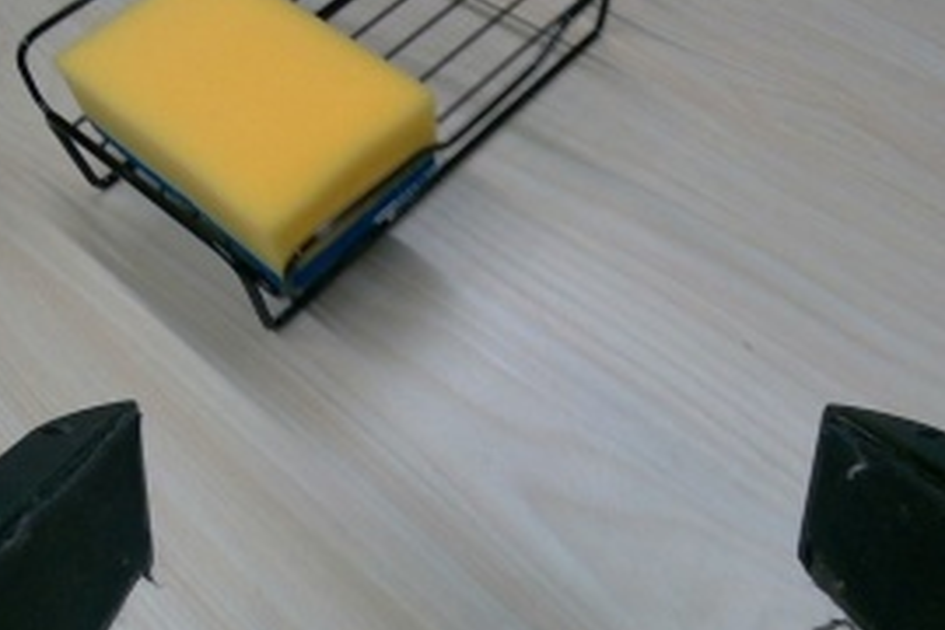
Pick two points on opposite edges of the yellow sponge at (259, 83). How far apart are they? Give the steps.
True size ≈ 7.1 cm
Endpoints: (176, 186), (314, 18)
Size in the image = √((314 - 176)² + (186 - 18)²) = 217 px
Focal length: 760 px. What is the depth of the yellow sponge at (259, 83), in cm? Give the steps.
Distance = focal length × true size / size in the image = 760 × 7.1 / 217 = 24.9 cm
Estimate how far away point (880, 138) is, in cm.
29.1
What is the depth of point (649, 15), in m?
0.33
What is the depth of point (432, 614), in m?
0.23
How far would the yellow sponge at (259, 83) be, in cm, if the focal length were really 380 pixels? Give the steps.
Distance = focal length × true size / size in the image = 380 × 7.1 / 217 = 12.4 cm
